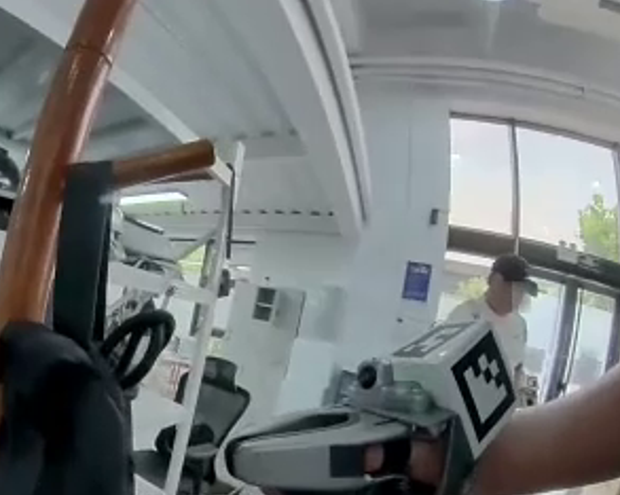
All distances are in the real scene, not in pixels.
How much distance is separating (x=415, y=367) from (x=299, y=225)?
4.47 m

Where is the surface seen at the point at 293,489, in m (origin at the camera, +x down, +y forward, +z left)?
(0.135, 0.154, -0.001)

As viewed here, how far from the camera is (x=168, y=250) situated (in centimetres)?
103.6

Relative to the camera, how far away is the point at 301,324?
4.32 meters

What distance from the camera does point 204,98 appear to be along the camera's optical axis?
96.74 inches

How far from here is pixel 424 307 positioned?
4.38 metres

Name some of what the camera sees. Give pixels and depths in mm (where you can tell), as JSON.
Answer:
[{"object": "backpack", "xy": [49, 430]}, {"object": "rack pole", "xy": [79, 121], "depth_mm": 161}]

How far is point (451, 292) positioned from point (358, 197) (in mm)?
1932

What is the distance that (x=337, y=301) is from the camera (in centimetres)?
440.4

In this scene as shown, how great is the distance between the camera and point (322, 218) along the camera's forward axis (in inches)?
184.45

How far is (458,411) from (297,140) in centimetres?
291.0

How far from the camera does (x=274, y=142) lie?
9.777 feet

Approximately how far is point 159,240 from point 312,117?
1.52 metres

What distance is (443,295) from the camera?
15.334 ft

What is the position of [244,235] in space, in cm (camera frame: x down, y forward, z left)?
(-18.6, 468.7, 91.7)

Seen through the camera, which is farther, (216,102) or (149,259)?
(216,102)

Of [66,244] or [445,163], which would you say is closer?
[66,244]

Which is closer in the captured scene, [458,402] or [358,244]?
[458,402]
